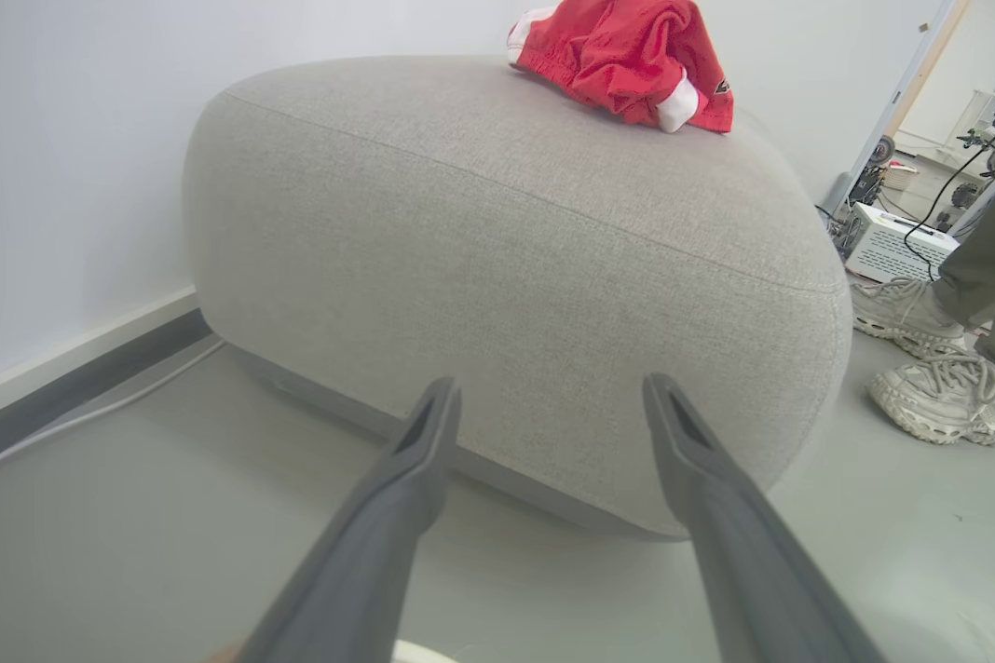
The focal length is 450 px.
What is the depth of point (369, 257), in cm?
32.7
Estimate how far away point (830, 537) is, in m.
0.559
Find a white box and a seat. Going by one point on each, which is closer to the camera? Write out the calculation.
White box: pixel (895, 244), depth ≈ 118.8 cm
Seat: pixel (523, 234), depth ≈ 29.8 cm
Compare the depths: 29.8 < 118.8
Answer: seat
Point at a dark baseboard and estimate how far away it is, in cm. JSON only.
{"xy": [77, 378], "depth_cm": 45.2}
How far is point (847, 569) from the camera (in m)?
0.527
